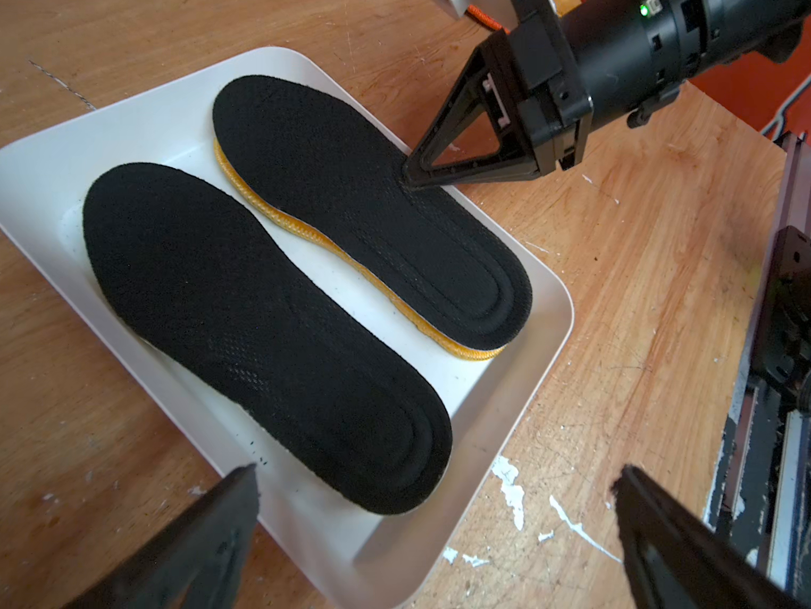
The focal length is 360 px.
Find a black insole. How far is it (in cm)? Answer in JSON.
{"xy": [197, 278], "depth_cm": 18.5}
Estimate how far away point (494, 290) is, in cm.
22.8
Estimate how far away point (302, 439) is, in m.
0.165
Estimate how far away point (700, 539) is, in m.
0.068
